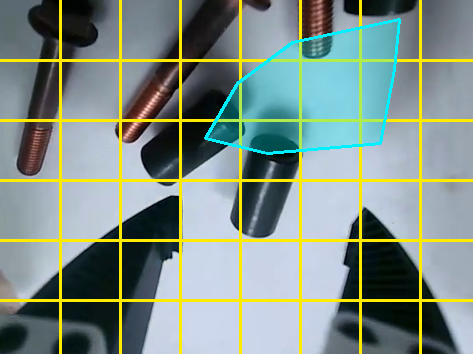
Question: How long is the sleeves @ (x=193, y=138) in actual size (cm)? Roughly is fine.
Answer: 4

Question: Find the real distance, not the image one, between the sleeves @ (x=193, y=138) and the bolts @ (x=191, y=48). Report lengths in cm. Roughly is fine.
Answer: 3

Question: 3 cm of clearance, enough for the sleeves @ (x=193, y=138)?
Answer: Yes

